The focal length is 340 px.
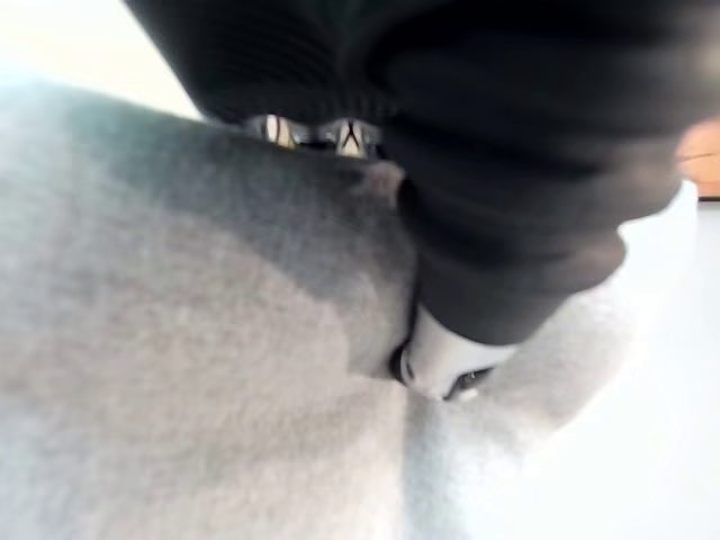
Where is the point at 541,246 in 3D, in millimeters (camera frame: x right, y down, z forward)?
(31, -6, 62)

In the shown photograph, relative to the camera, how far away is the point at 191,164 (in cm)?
9.0

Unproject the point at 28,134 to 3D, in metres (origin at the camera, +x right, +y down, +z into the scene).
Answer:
(-0.079, -0.034, 0.078)

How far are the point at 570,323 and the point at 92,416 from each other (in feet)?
0.423

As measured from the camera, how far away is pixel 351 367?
0.345 feet

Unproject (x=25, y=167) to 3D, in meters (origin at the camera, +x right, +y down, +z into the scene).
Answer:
(-0.078, -0.026, 0.077)

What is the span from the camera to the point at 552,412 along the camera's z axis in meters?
0.111

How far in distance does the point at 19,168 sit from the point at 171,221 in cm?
3.2

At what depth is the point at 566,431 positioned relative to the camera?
0.114 metres

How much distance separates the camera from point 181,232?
0.089m

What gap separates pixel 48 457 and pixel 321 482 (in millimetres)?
67

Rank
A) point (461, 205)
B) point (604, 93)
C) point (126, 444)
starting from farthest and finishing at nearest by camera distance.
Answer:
point (126, 444) > point (461, 205) > point (604, 93)

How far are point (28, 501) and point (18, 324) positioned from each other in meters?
0.039

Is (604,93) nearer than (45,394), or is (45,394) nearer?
(604,93)

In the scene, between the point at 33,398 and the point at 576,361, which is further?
the point at 576,361

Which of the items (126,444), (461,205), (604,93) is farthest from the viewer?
(126,444)

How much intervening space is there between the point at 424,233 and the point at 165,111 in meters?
0.076

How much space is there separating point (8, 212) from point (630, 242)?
145 mm

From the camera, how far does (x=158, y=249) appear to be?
3.42 inches

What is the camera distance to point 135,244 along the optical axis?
0.280 feet

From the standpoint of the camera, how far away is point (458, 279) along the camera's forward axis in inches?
2.84

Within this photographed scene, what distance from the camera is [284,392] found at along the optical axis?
0.099 m

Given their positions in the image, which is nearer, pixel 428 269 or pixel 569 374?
pixel 428 269
